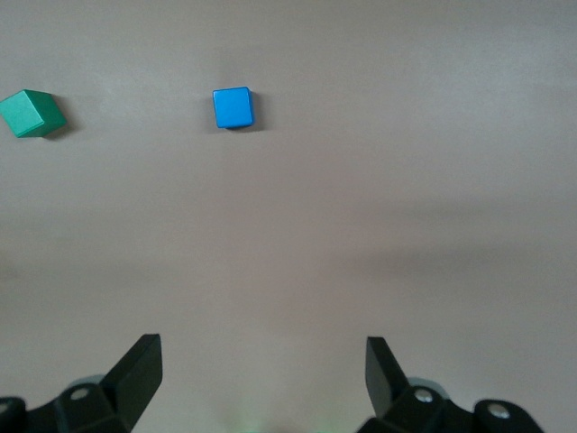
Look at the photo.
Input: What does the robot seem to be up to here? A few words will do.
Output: Possibly getting ready to pick up a block
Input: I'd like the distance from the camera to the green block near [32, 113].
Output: 469 mm
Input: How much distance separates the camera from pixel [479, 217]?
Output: 558 mm
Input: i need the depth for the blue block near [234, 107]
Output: 472 mm
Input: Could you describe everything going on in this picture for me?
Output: Two small blocks, one green and one blue, rest on a plain greyish surface in the upper left part of the view. Two black gripper fingers poke in from the bottom corners, with nothing held between them.
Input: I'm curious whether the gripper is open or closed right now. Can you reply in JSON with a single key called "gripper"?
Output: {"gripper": "open"}
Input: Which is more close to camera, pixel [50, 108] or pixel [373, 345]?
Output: pixel [373, 345]
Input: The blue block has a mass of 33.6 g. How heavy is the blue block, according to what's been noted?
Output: The blue block has a mass of 33.6 g.
